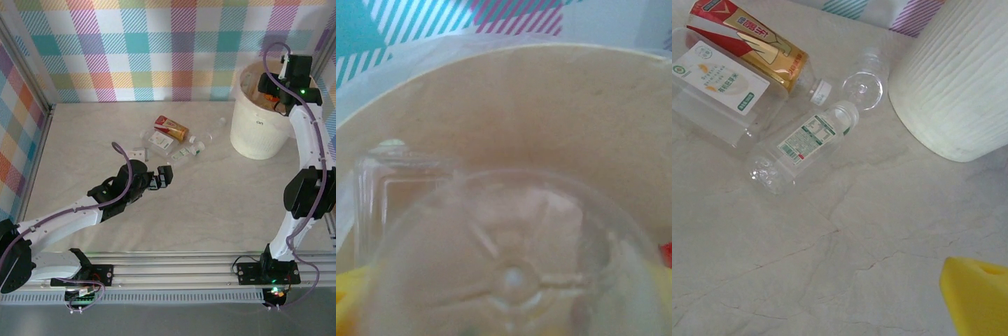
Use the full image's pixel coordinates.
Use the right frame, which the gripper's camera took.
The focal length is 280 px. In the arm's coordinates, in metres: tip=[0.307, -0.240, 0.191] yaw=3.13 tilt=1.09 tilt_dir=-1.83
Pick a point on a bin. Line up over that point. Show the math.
Bin: at (972, 77)
Spot straight below the gripper: (715, 315)
Gap right in the picture ≈ 0.255 m
Gap up in the picture ≈ 0.262 m
Picture right, in the arm's axes = (cos(yaw), sin(yaw)) = (cos(3.13), sin(3.13)) = (-1.000, 0.012)
Picture up, in the arm's axes = (-sin(yaw), cos(yaw)) = (-0.012, -1.000)
Move = gap right · picture right + gap up · picture up = 0.255 · (-1.000, 0.012) + 0.262 · (-0.012, -1.000) = (-0.258, -0.259) m
New position = tip + move = (0.307, -0.240) + (-0.258, -0.259) = (0.049, -0.499) m
Distance to move = √((-0.258)² + (-0.259)²) = 0.366 m
Lined up before moving (within 0.02 m)? 0.366 ≥ 0.02, so no
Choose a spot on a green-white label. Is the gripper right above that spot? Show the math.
Green-white label: at (801, 143)
Spot straight below the gripper: (715, 315)
Gap right in the picture ≈ 0.048 m
Gap up in the picture ≈ 0.144 m
Picture right, in the arm's axes = (cos(yaw), sin(yaw)) = (cos(3.13), sin(3.13)) = (-1.000, 0.012)
Picture up, in the arm's axes = (-sin(yaw), cos(yaw)) = (-0.012, -1.000)
Move = gap right · picture right + gap up · picture up = 0.048 · (-1.000, 0.012) + 0.144 · (-0.012, -1.000) = (-0.050, -0.143) m
New position = tip + move = (0.307, -0.240) + (-0.050, -0.143) = (0.257, -0.383) m
Distance to move = √((-0.050)² + (-0.143)²) = 0.151 m
Lined up (within 0.02 m)? 0.151 ≥ 0.02, so no
